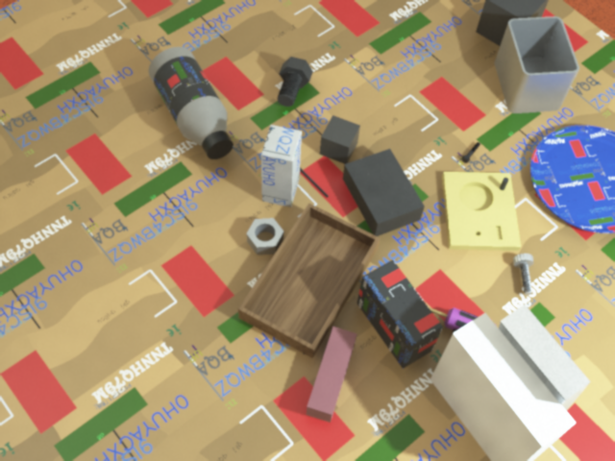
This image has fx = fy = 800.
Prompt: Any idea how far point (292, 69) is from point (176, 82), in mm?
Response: 131 millimeters.

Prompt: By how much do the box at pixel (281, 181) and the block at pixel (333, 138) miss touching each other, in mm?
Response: 39 millimeters.

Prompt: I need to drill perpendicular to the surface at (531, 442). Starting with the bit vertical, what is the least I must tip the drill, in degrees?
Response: 89°.

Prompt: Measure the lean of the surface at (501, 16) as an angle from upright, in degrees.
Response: 0°.

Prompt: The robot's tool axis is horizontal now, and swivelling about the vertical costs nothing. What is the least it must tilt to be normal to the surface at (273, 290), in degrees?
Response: 90°.

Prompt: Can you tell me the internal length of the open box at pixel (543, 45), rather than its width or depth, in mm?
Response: 76 millimeters.

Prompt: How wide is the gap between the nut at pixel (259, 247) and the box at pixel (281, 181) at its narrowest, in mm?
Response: 26 millimeters.

